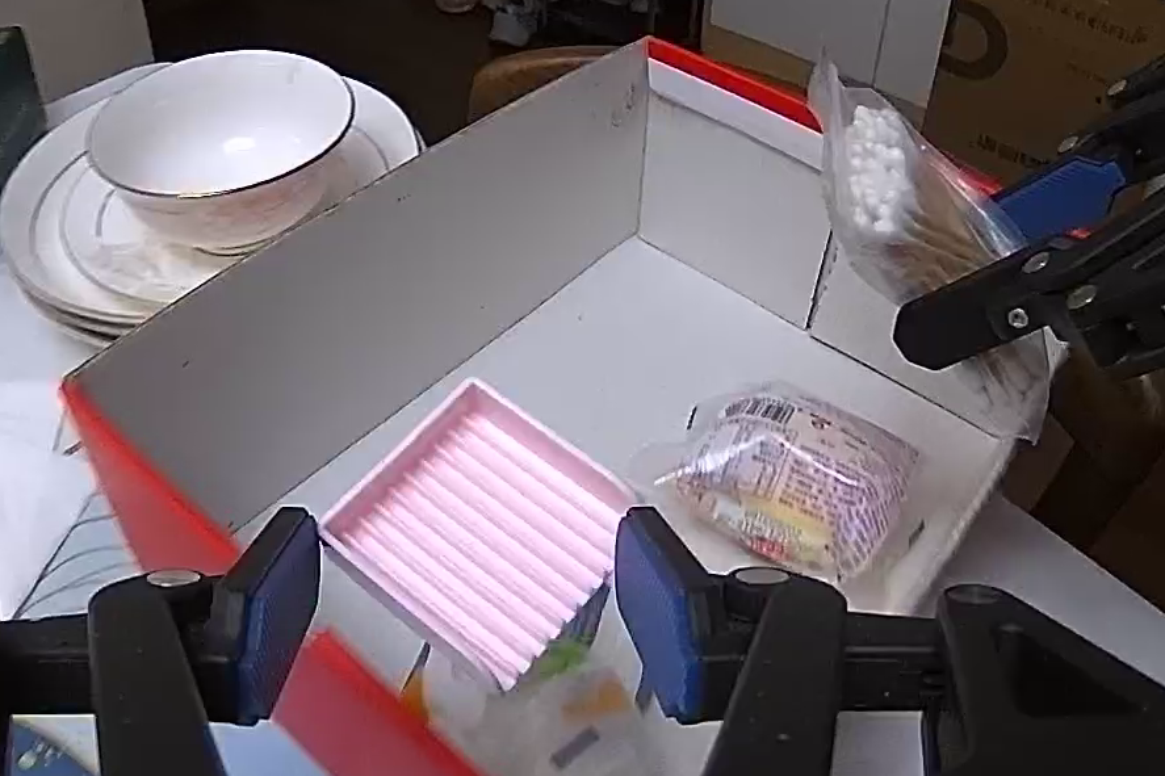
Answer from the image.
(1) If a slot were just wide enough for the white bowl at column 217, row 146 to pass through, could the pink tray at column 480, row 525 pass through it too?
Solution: Yes
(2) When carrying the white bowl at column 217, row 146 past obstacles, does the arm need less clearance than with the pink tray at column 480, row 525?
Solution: No
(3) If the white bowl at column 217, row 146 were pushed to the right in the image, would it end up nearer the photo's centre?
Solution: Yes
